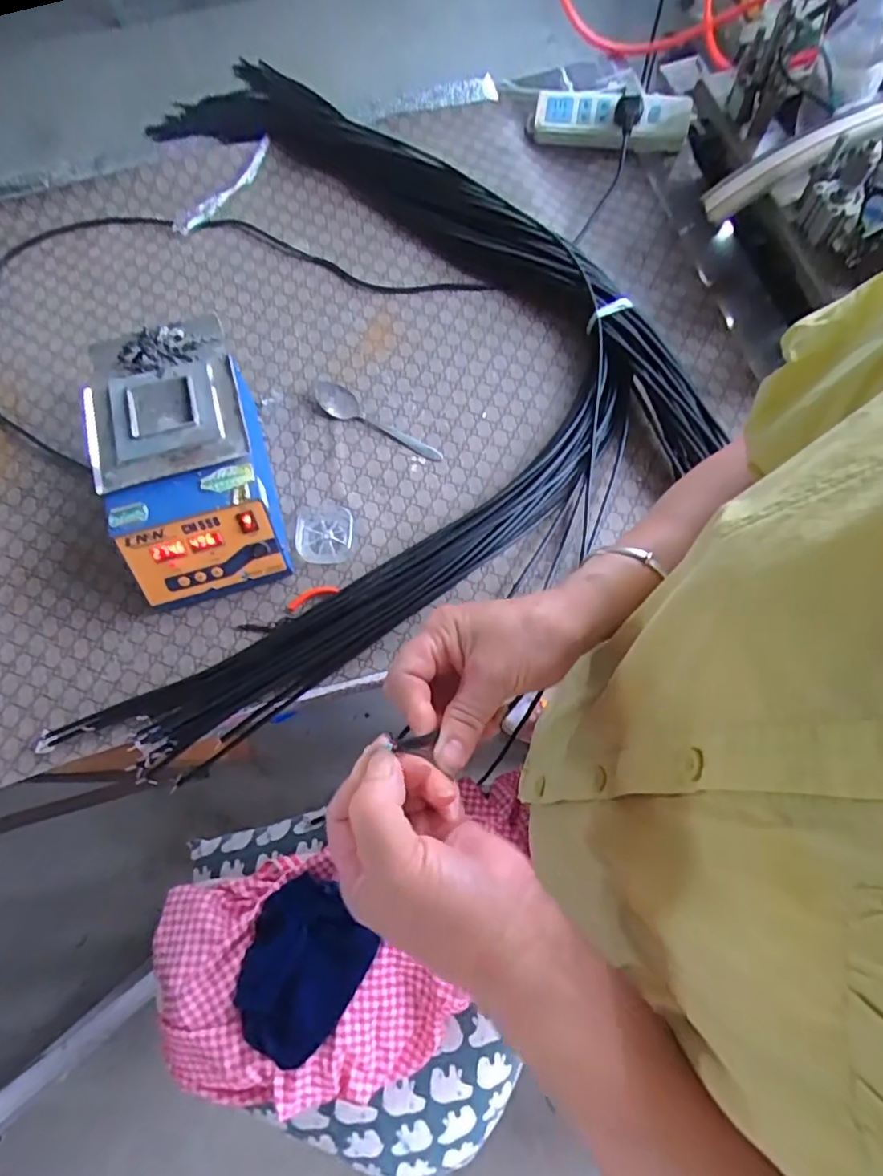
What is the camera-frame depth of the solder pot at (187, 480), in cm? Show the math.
Opposite edges: (146, 328), (213, 597)
True size parallel to the image plane ≈ 26.6 cm
Size in the image = √((213 − 146)² + (597 − 328)²) = 277 px
Focal length ≈ 580 px
Distance from the camera = focal length × true size ÷ size in the image = 580 × 26.6 ÷ 277 = 55.7 cm
